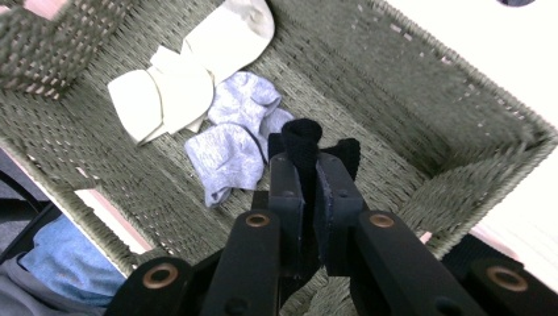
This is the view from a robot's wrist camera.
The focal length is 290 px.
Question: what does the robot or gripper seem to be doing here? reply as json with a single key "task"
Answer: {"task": "moving socks into or out of a woven basket"}

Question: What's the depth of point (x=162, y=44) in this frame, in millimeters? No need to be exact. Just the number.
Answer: 327

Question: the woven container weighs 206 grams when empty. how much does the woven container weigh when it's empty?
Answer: it weighs 206 grams when empty.

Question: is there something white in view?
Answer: yes, there's a white item in view.

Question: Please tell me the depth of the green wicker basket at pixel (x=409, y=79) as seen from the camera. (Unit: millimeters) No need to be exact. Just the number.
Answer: 233

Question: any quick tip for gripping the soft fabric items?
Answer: pinch a fold and lift gently

